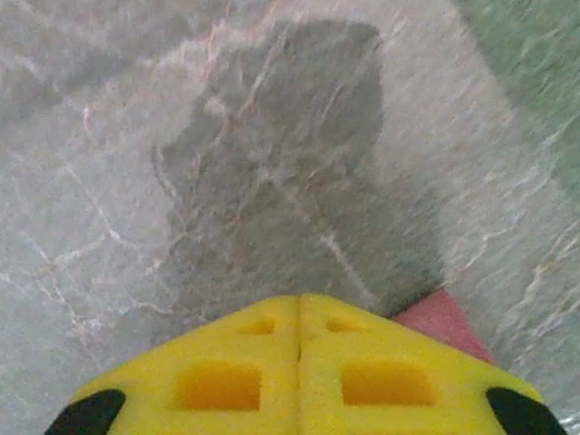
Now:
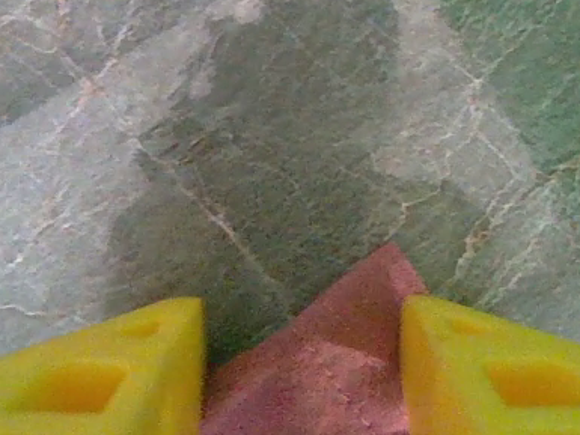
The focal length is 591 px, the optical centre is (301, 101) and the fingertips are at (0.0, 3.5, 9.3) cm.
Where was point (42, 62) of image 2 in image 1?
[191, 98]
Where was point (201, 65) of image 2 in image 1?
[323, 110]
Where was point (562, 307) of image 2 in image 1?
out of view
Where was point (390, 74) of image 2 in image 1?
[481, 126]
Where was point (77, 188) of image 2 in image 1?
[211, 207]
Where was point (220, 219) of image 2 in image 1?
[330, 239]
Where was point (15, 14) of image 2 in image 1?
[171, 56]
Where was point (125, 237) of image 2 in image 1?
[249, 251]
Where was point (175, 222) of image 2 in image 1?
[292, 240]
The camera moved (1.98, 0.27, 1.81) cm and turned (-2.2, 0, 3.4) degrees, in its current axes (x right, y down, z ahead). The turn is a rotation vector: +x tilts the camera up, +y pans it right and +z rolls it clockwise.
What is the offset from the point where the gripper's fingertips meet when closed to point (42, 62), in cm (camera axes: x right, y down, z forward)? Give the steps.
In image 1: (191, 98)
Lens distortion: small
Corrected for the turn = (191, 98) rotated by (2.2, 0, -3.4) degrees = (190, 82)
Shift in x = 190 - 42 = 148 px
Pixels from centre = 190 - 301 = -111 px
Depth = (focal length * move right - pixels from centre * move ahead) / shift = (591 * 1.98 - (-111) * 1.81) / 148 = (1170.18 - (-200.91)) / 148 = 1371.09 / 148 = 9.3 cm
Right of the camera = (x - centre x) * depth / focal length = (42 - 301) * 9.3 / 591 = -4.1 cm
Down from the camera = (y - centre y) * depth / focal length = (62 - 101) * 9.3 / 591 = -0.6 cm
From the fingertips = (right, down, depth) - fingertips = (-4.1, -0.6, 9.3) - (0.0, 3.5, 9.3) = (-4.1, -4.1, 0.0) cm
Between the fingers? no
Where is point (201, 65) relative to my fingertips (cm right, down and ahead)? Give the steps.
In image 1: (323, 110)
Lens distortion: small
Corrected for the turn = (323, 110) rotated by (2.2, 0, -3.4) degrees = (323, 86)
Shift in x = 323 - 201 = 122 px
Pixels from centre = 323 - 301 = 22 px
Depth = (focal length * move right - pixels from centre * move ahead) / shift = (591 * 1.98 - 22 * 1.81) / 122 = (1170.18 - 39.82) / 122 = 1130.36 / 122 = 9.3 cm
Right of the camera = (x - centre x) * depth / focal length = (201 - 301) * 9.3 / 591 = -1.6 cm
Down from the camera = (y - centre y) * depth / focal length = (65 - 101) * 9.3 / 591 = -0.6 cm
From the fingertips = (right, down, depth) - fingertips = (-1.6, -0.6, 9.3) - (0.0, 3.5, 9.3) = (-1.6, -4.1, 0.0) cm
Between the fingers? no
